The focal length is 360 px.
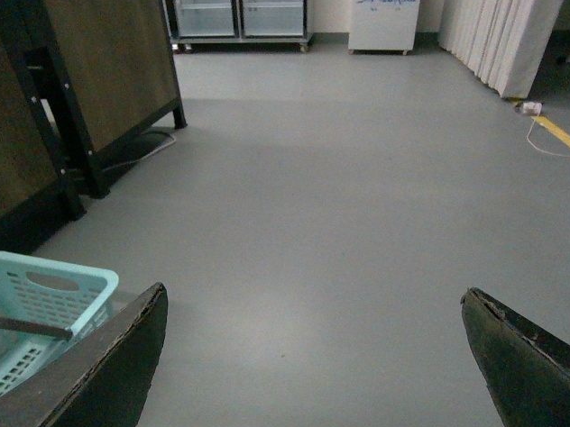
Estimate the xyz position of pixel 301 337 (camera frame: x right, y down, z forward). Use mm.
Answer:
(33, 249, 716)

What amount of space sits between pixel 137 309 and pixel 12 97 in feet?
3.387

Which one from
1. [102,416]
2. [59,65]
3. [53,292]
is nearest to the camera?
[102,416]

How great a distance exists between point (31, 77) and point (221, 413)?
3.032 feet

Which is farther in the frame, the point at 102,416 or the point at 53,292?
the point at 53,292

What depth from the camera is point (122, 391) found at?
76 millimetres

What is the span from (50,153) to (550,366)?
114.5 cm

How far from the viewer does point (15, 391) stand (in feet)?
0.204

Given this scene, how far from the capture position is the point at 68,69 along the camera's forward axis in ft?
3.257

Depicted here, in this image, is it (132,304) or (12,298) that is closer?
(132,304)

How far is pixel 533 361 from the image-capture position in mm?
74

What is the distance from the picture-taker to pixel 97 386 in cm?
6.8

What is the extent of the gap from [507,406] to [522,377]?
0.034ft

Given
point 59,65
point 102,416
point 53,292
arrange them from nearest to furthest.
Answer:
point 102,416
point 53,292
point 59,65

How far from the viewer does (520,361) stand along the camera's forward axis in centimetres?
7.7

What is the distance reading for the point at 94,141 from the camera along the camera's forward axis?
3.608ft

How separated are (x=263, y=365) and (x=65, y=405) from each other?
657 mm

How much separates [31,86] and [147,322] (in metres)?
1.093

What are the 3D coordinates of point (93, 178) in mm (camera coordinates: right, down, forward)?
(-598, -108, 1117)

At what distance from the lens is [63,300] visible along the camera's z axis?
0.666 metres

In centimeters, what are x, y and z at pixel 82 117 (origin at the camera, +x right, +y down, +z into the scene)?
(-59.4, -28.2, 104.9)

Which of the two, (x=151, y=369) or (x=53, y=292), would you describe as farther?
(x=53, y=292)

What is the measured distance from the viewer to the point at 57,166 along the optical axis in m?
0.987
